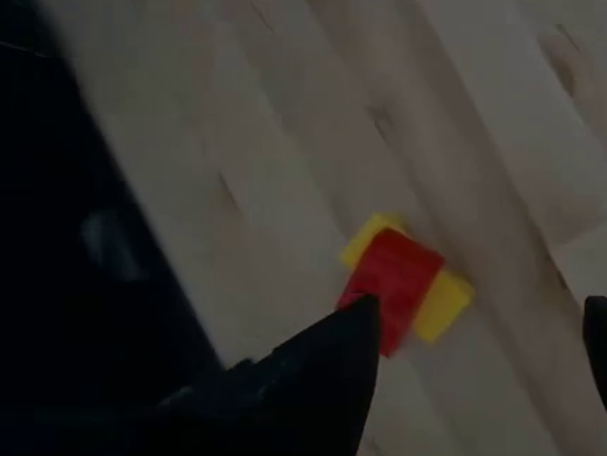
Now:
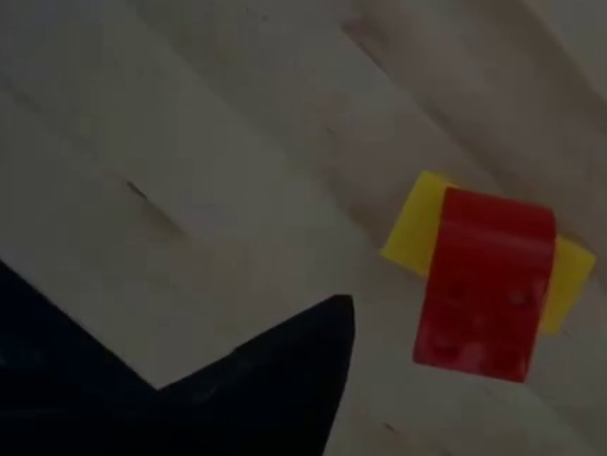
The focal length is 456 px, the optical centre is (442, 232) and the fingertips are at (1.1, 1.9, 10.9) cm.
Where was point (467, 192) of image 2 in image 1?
[394, 232]
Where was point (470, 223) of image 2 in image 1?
[389, 251]
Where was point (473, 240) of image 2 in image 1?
[388, 261]
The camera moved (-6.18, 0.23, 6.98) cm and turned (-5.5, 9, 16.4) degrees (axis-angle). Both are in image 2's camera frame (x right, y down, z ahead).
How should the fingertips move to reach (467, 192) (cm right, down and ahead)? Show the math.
In image 1: (394, 232)
Lens distortion: small
Without the rotation = (394, 232) rotated by (5.5, -9, -16.4) degrees = (316, 212)
Parallax in x = 316 - 467 = -151 px
Pixels from centre = 316 - 442 = -126 px
Depth = (focal length × move right - pixels from centre × move ahead) / parallax = (456 × (-6.18) - (-126) × 6.98) / (-151) = (-2818.08 - (-879.48)) / (-151) = -1938.6 / (-151) = 12.8 cm
Right of the camera = (x - centre x) × depth / focal length = (467 - 442) × 12.8 / 456 = 0.7 cm
Down from the camera = (y - centre y) × depth / focal length = (192 - 232) × 12.8 / 456 = -1.1 cm
Offset = (right, down, depth) - fingertips = (0.7, -1.1, 12.8) - (1.1, 1.9, 10.9) = (-0.4, -3.0, 1.9) cm
Is that point where the fingertips would close? no
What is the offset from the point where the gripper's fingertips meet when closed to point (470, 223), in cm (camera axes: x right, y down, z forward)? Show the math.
In image 1: (389, 251)
Lens distortion: small
Without the rotation = (389, 251) rotated by (5.5, -9, -16.4) degrees = (317, 233)
Parallax in x = 317 - 470 = -153 px
Pixels from centre = 317 - 442 = -125 px
Depth = (focal length × move right - pixels from centre × move ahead) / parallax = (456 × (-6.18) - (-125) × 6.98) / (-153) = (-2818.08 - (-872.5)) / (-153) = -1945.58 / (-153) = 12.7 cm
Right of the camera = (x - centre x) × depth / focal length = (470 - 442) × 12.7 / 456 = 0.8 cm
Down from the camera = (y - centre y) × depth / focal length = (223 - 232) × 12.7 / 456 = -0.3 cm
Offset = (right, down, depth) - fingertips = (0.8, -0.3, 12.7) - (1.1, 1.9, 10.9) = (-0.3, -2.2, 1.8) cm
Is that point where the fingertips would close? no
